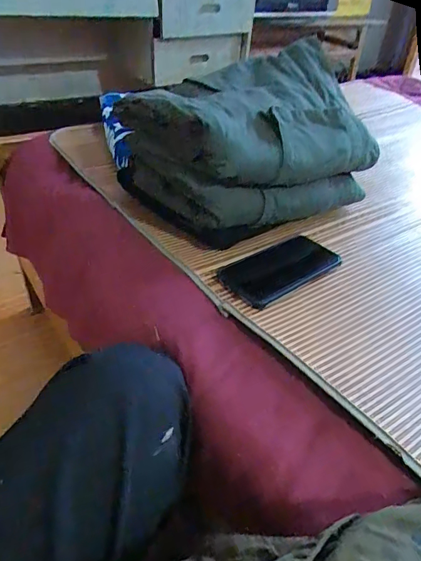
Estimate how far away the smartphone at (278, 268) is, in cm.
53.0
